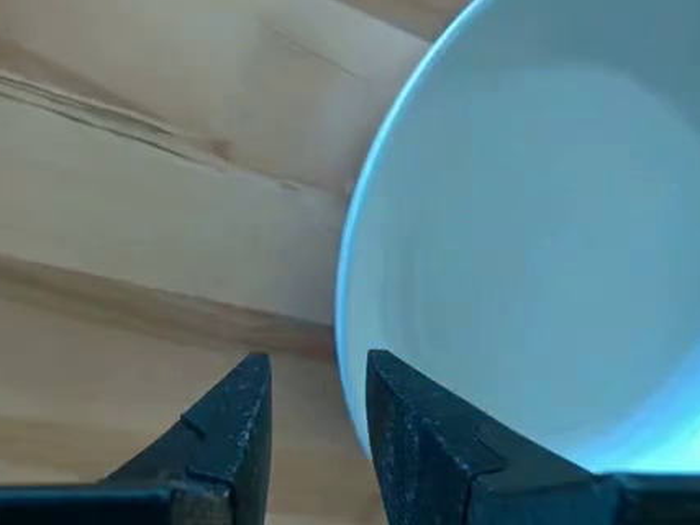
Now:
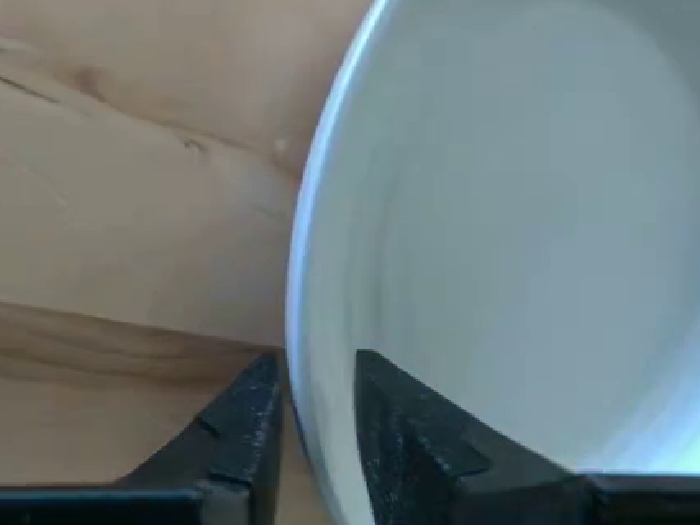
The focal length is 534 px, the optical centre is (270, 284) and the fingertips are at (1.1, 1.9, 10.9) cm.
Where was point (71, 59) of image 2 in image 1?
[212, 136]
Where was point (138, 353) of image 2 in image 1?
[244, 328]
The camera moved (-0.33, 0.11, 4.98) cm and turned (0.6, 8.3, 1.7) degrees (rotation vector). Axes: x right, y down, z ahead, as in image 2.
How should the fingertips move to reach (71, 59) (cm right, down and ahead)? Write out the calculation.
Match in image 1: (212, 136)
Lens distortion: small
Corrected for the turn = (212, 136) rotated by (-0.6, -8.3, -1.7) degrees = (128, 141)
Disparity in y = 141 − 59 = 82 px
Pixels from centre = 141 − 284 = -143 px
Depth = (focal length × move down − pixels from centre × move ahead) ÷ disparity = (534 × 0.11 − (-143) × 4.98) ÷ 82 = (58.74 − (-712.14)) ÷ 82 = 770.88 ÷ 82 = 9.4 cm
Right of the camera = (x − centre x) × depth ÷ focal length = (71 − 270) × 9.4 ÷ 534 = -3.5 cm
Down from the camera = (y − centre y) × depth ÷ focal length = (59 − 284) × 9.4 ÷ 534 = -4.0 cm
From the fingertips = (right, down, depth) − fingertips = (-3.5, -4.0, 9.4) − (1.1, 1.9, 10.9) = (-4.6, -5.9, -1.5) cm
Between the fingers? no
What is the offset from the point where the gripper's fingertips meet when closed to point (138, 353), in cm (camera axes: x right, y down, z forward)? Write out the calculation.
Match in image 1: (244, 328)
Lens distortion: small
Corrected for the turn = (244, 328) rotated by (-0.6, -8.3, -1.7) degrees = (167, 336)
Disparity in x = 167 − 138 = 29 px
Pixels from centre = 167 − 270 = -103 px
Depth = (focal length × move right − pixels from centre × move ahead) ÷ disparity = (534 × (-0.33) − (-103) × 4.98) ÷ 29 = (-176.22 − (-512.94)) ÷ 29 = 336.72 ÷ 29 = 11.6 cm
Right of the camera = (x − centre x) × depth ÷ focal length = (138 − 270) × 11.6 ÷ 534 = -2.9 cm
Down from the camera = (y − centre y) × depth ÷ focal length = (353 − 284) × 11.6 ÷ 534 = 1.5 cm
From the fingertips = (right, down, depth) − fingertips = (-2.9, 1.5, 11.6) − (1.1, 1.9, 10.9) = (-4.0, -0.4, 0.7) cm
Between the fingers? maybe
